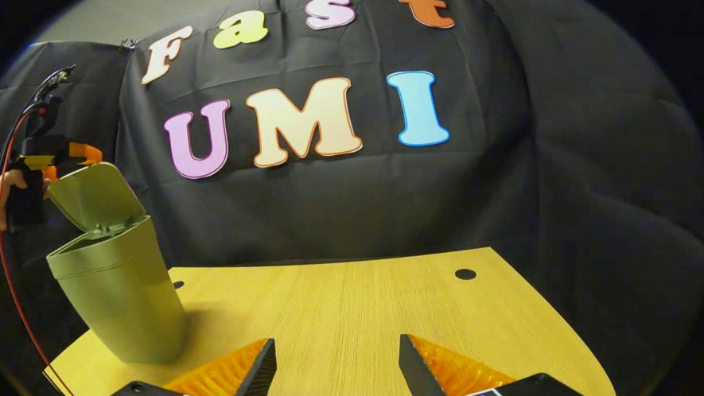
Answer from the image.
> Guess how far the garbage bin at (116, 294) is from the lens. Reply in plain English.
Maybe 25.9 cm.
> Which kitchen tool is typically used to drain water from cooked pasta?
A colander
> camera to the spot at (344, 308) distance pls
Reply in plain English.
51.1 cm from the camera.
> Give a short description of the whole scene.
A light wooden table stands in front of a black cloth backdrop decorated with colourful letters. A green bin with its lid tilted up is on the left, next to another gripper device with orange fingers. Two gripper fingers with orange parts reach in from the bottom edge.
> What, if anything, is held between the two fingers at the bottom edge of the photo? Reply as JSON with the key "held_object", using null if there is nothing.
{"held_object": null}
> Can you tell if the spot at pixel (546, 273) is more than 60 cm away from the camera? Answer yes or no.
Yes.
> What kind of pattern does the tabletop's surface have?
Wood grain
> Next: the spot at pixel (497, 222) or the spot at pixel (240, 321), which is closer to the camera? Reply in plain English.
The spot at pixel (240, 321) is closer.
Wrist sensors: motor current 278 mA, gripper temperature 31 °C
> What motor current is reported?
278 mA
